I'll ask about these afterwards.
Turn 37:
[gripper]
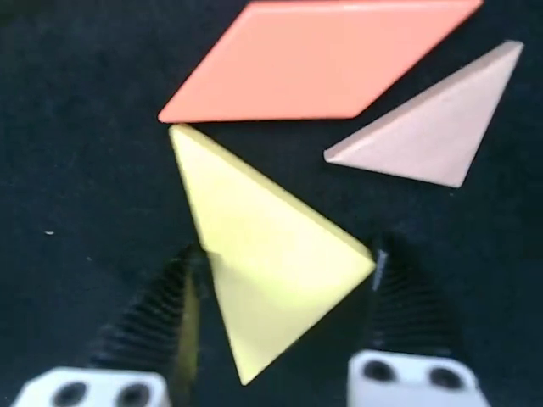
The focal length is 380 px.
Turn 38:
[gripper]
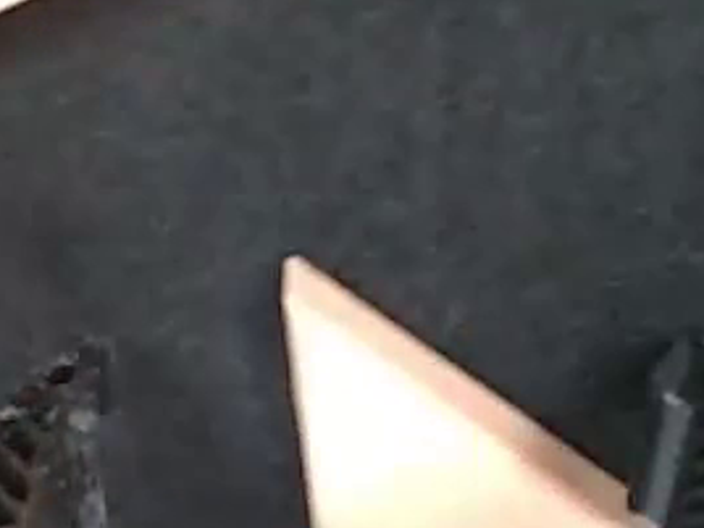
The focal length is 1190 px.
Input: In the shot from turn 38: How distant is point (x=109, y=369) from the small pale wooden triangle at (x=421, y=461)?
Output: 0.037 metres
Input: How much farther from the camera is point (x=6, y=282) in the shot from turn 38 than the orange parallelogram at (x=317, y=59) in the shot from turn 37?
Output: 0.042 metres
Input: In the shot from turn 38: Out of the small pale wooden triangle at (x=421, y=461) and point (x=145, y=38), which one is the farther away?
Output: The small pale wooden triangle at (x=421, y=461)
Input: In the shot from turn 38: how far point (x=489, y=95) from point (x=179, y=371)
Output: 0.045 metres
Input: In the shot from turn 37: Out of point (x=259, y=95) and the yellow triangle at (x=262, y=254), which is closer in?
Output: Point (x=259, y=95)
